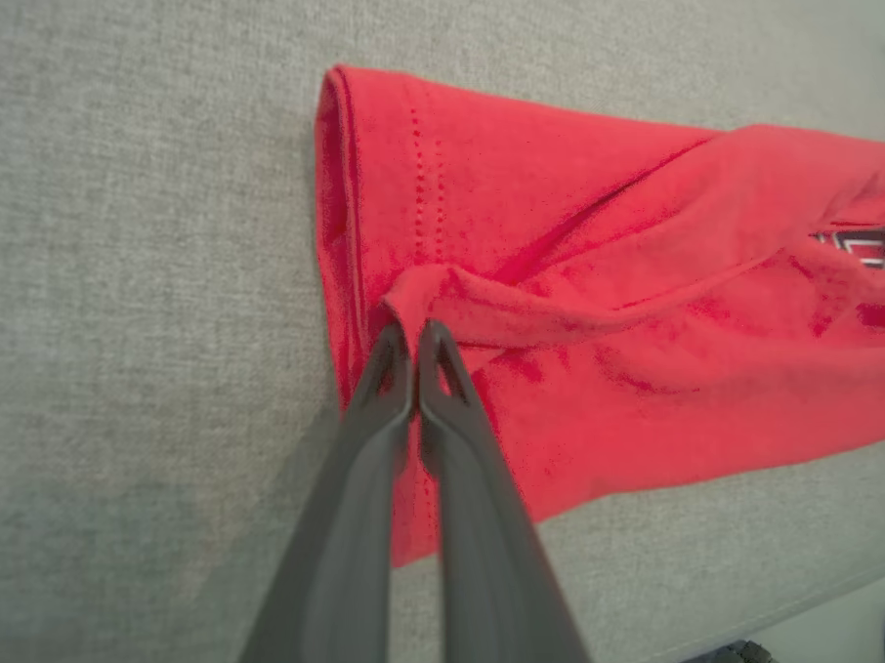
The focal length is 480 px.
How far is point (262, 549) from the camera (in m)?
0.093
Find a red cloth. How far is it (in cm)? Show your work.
Location: (694, 351)
Endpoints: (638, 489), (688, 128)
Size in pixels = √((688 − 638)² + (489 − 128)²) = 364 px
True size ≈ 11.5 cm
Depth = focal length × true size / size in pixels = 480 × 11.5 / 364 = 15.2 cm
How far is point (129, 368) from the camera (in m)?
0.088
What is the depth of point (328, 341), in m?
0.105
